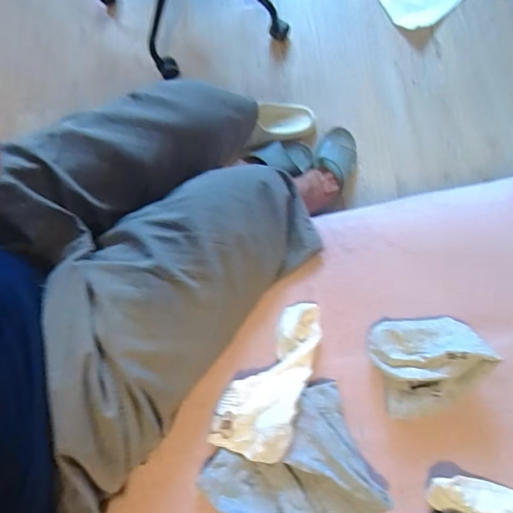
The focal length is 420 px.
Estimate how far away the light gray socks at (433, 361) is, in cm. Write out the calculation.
Edges: (370, 360), (500, 360)
Physical size ≈ 13.9 cm
Apparent size = 500 - 370 = 130 px
Distance from the camera = focal length × physical size / apparent size = 420 × 13.9 / 130 = 44.9 cm
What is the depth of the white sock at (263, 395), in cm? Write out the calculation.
Edges: (302, 302), (250, 461)
Physical size ≈ 18.0 cm
Apparent size = √((302 - 250)² + (461 - 302)²) = 167 px
Distance from the camera = focal length × physical size / apparent size = 420 × 18.0 / 167 = 45.3 cm
